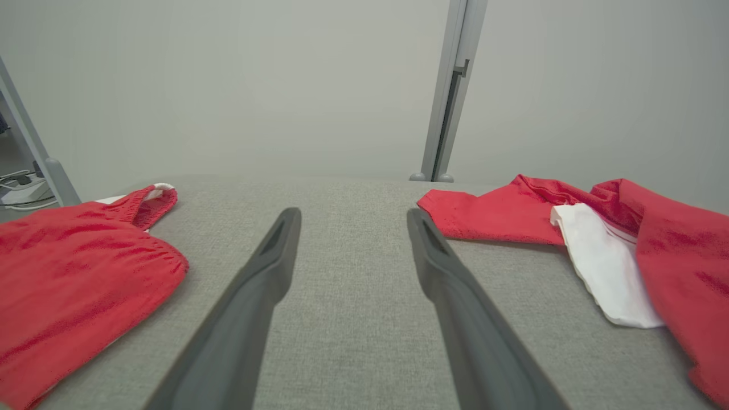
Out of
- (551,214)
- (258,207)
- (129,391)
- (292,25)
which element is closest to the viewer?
(129,391)

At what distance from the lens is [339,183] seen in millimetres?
393

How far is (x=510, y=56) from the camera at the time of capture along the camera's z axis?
555 mm

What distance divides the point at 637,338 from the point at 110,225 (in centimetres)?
42.3

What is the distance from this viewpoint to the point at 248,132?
0.66 m

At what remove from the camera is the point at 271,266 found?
7.6 centimetres

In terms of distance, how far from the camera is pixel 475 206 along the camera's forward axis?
30.8 centimetres

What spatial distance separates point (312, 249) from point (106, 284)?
15.1cm

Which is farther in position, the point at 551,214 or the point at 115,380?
the point at 551,214

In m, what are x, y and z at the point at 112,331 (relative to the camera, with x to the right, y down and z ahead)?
(-0.163, 0.088, 0.173)

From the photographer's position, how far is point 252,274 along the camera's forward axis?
0.07m

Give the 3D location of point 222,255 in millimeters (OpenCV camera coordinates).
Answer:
(-129, 54, 254)

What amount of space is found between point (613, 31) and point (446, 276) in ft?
2.40

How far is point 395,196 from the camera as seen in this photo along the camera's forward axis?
0.36 meters

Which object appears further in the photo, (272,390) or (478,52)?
(478,52)

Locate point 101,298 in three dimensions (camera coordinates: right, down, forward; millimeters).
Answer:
(-176, 69, 179)

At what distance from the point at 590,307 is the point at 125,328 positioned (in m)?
0.34

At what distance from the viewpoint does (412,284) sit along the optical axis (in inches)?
9.03

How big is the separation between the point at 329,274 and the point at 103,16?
0.73m

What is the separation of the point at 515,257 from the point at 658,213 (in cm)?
13.0

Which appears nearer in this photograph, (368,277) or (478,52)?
(368,277)

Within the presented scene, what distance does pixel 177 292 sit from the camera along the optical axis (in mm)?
218

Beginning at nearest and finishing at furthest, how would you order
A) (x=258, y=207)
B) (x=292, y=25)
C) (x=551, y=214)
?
(x=551, y=214)
(x=258, y=207)
(x=292, y=25)
